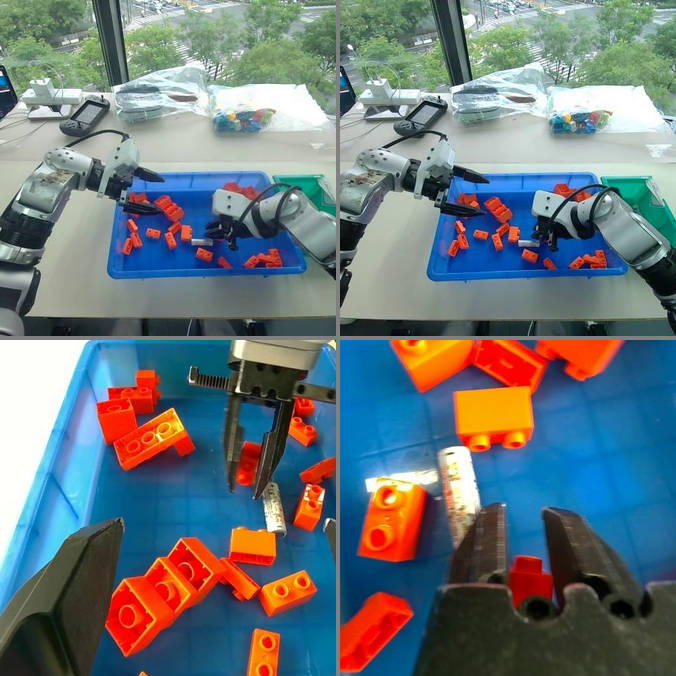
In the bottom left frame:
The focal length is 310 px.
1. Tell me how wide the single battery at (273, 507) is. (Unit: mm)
14 millimetres
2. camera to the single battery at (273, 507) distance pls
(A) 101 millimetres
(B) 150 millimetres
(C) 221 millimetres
C
